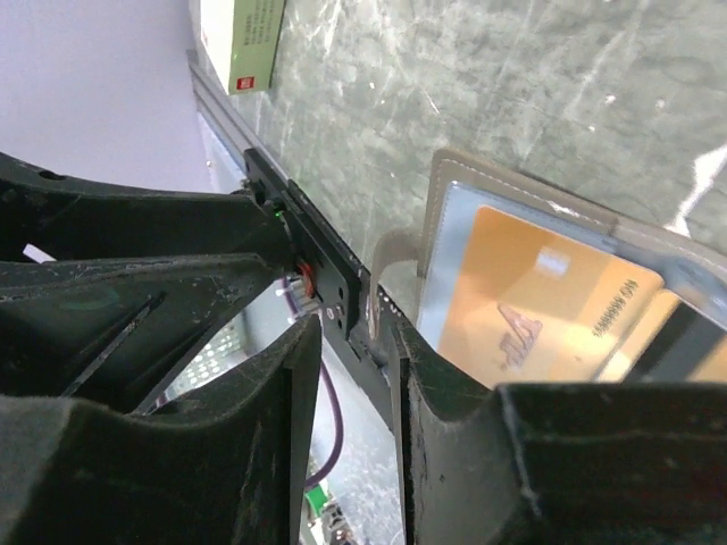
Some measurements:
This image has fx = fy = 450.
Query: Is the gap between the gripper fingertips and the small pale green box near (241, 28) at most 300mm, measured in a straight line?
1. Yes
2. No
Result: 1
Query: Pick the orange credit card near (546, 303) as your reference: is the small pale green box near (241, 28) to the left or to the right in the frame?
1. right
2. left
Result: 2
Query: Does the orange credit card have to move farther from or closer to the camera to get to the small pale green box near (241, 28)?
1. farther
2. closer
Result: 1
